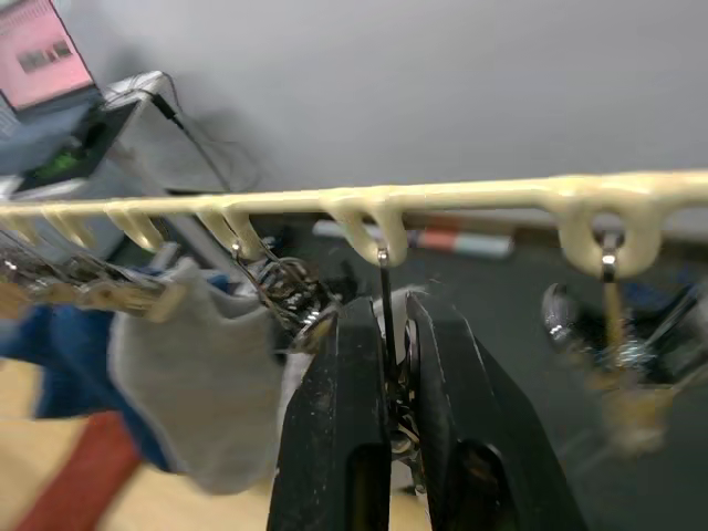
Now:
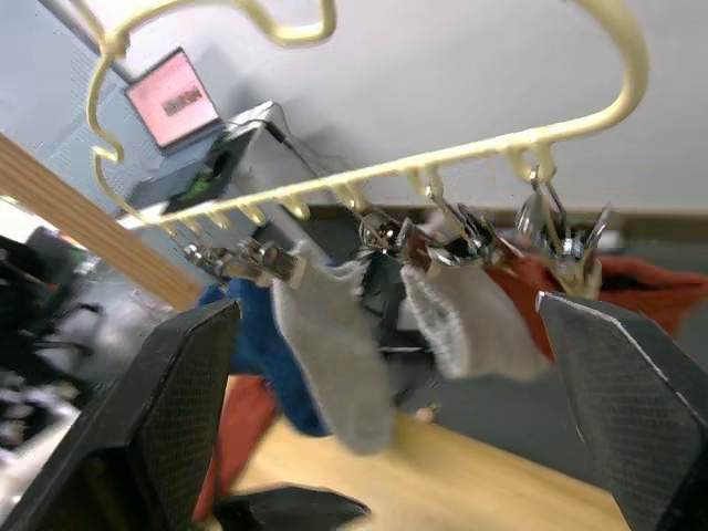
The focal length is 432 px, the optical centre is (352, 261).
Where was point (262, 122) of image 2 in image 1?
[148, 94]
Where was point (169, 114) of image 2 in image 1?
[27, 70]
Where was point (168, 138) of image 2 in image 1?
[25, 100]
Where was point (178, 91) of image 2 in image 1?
[39, 43]
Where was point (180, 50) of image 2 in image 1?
out of view
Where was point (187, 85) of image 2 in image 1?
[52, 38]
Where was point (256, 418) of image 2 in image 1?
[117, 463]
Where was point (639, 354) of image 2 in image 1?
on the gripper
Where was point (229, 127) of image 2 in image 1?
[106, 95]
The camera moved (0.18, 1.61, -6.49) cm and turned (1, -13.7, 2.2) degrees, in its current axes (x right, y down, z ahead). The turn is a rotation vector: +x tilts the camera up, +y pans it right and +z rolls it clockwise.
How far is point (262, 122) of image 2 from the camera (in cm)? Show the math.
Same point in image 1: (148, 94)
Lens distortion: small
With the camera's turn undone = (148, 94) rotated by (-1, 13.7, -2.2) degrees = (259, 121)
Disparity in x = 259 - 262 = -3 px, too small to triangulate
Depth ~ 110.1 cm
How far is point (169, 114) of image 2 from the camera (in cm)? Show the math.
Same point in image 1: (27, 70)
Lens distortion: small
With the camera's turn undone = (27, 70) rotated by (-1, 13.7, -2.2) degrees = (162, 112)
Disparity in x = 162 - 169 = -7 px, too small to triangulate
Depth ~ 130.3 cm
